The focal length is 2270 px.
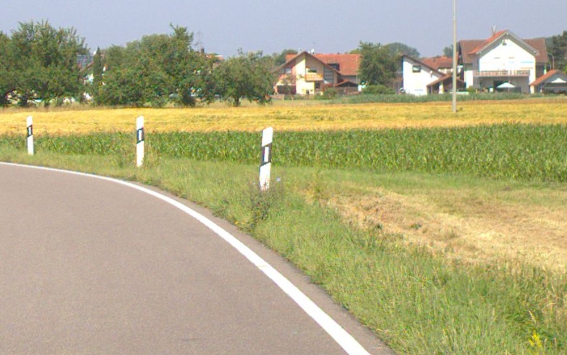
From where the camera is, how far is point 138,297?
17.0 metres

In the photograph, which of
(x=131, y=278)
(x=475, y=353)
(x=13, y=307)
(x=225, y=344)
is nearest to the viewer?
(x=475, y=353)

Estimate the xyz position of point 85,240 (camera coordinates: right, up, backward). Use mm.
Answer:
(-2078, -659, -23763)

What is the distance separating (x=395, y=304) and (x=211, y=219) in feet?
39.6

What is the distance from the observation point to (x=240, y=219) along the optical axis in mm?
26227

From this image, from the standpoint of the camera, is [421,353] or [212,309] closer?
[421,353]

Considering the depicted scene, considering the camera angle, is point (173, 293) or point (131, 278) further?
point (131, 278)

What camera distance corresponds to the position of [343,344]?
13483 millimetres

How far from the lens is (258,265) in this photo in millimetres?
19471

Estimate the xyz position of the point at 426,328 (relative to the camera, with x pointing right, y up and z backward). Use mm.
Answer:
(830, -874, -13328)

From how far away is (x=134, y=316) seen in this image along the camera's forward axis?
1548 cm

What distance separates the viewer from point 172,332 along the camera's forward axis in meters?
14.4

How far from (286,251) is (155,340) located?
23.5 ft

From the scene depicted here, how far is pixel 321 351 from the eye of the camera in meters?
13.0

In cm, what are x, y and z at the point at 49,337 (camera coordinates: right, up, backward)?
(-148, -100, -1430)

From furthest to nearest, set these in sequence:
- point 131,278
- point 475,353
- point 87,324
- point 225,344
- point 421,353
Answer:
point 131,278, point 87,324, point 225,344, point 421,353, point 475,353

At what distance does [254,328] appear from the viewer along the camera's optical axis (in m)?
14.4

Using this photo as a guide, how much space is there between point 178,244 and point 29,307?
20.0 ft

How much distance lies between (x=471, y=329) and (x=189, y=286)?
228 inches

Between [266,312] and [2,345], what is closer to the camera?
[2,345]

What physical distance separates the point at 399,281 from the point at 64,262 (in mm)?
5898

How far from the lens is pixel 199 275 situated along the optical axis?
744 inches

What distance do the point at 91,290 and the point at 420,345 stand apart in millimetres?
5410
